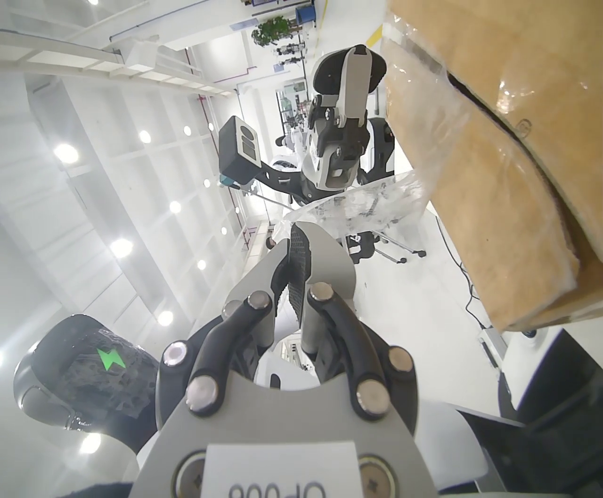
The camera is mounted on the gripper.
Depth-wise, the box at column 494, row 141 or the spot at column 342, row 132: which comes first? the box at column 494, row 141
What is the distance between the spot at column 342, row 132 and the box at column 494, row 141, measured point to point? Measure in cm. about 11.0 cm
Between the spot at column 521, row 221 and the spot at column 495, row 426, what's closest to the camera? the spot at column 521, row 221
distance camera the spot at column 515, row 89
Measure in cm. about 9.8 cm
